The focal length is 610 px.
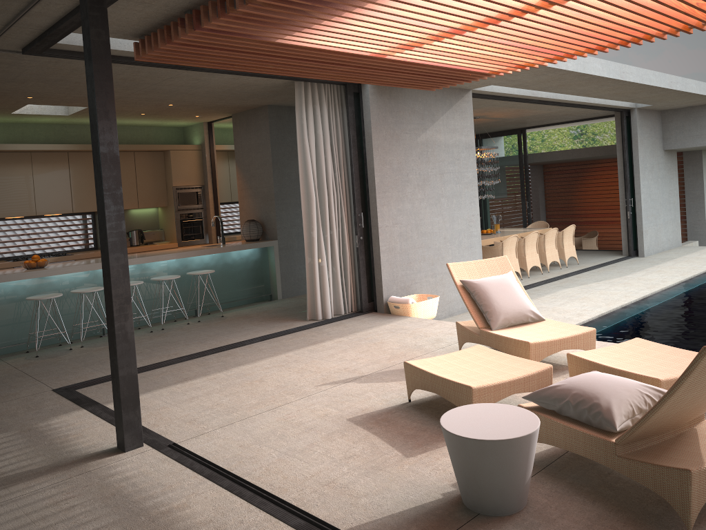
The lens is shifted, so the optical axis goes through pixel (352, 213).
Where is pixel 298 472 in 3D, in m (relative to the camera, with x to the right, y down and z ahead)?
(-0.31, 1.45, 3.42)

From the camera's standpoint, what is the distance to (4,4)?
13.4 ft

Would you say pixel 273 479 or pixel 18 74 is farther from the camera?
pixel 18 74

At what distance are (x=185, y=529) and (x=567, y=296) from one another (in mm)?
7878

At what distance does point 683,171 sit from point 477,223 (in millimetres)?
10575

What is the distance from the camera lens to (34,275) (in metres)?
6.92

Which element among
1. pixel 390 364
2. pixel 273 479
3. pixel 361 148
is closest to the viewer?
pixel 273 479

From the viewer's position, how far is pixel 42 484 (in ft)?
11.3

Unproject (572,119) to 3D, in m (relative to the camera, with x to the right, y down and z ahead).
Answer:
(5.37, -2.30, 14.91)

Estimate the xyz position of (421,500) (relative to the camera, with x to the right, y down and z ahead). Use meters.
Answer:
(0.34, 1.42, 3.01)

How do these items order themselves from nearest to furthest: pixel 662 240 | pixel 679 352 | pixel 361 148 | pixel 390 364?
pixel 679 352 → pixel 390 364 → pixel 361 148 → pixel 662 240

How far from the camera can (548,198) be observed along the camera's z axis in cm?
1983

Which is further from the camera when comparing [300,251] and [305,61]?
[300,251]

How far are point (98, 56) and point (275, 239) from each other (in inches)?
225

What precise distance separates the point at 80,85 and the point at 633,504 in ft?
21.6

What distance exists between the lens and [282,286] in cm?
930

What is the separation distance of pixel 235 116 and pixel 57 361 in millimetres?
4833

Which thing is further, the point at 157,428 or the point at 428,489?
the point at 157,428

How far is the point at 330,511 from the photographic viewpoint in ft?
9.75

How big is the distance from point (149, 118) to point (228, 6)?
6.19m

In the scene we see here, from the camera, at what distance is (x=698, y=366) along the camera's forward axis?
2466mm

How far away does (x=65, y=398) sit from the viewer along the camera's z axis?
5034 millimetres

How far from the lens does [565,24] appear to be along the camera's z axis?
508 centimetres
